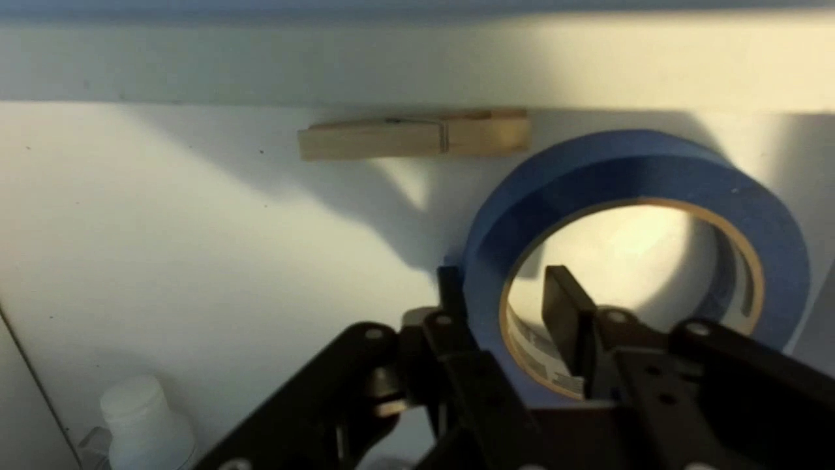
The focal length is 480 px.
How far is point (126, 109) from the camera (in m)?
0.166
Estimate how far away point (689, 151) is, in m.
0.132
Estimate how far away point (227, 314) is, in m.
0.202
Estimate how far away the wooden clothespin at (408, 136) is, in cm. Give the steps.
Physical size ≈ 7.1 cm
Edge pixels: (298, 142), (531, 130)
Size in the image = √((531 − 298)² + (142 − 130)²) = 233 px
Depth = focal length × physical size / size in the image = 480 × 7.1 / 233 = 14.6 cm
